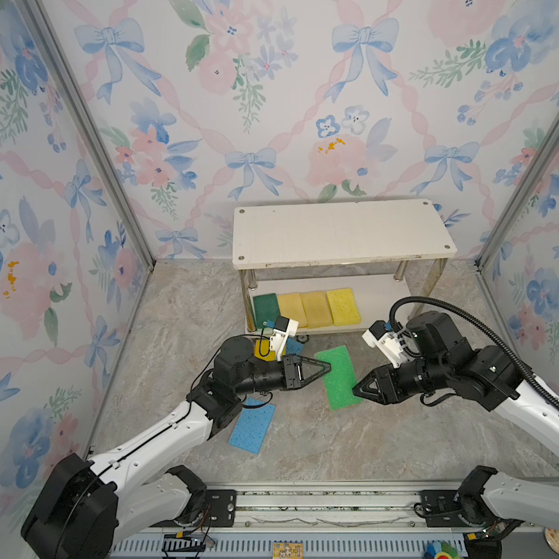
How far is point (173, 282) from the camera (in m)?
1.178
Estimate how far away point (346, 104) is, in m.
0.870
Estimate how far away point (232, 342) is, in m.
0.611
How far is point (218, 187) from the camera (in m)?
1.049
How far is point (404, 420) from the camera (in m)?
0.885
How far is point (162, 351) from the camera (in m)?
1.002
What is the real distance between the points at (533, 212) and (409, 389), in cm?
76.3
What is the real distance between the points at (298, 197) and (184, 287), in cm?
47.7
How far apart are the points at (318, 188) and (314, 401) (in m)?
0.620
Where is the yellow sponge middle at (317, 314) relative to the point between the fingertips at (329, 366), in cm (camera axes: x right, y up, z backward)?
-0.5, 9.3, -28.3
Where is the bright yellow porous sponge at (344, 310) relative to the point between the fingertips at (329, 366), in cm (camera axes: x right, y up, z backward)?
7.2, 10.3, -29.6
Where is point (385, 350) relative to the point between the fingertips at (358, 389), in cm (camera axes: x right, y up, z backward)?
4.1, 8.4, 5.2
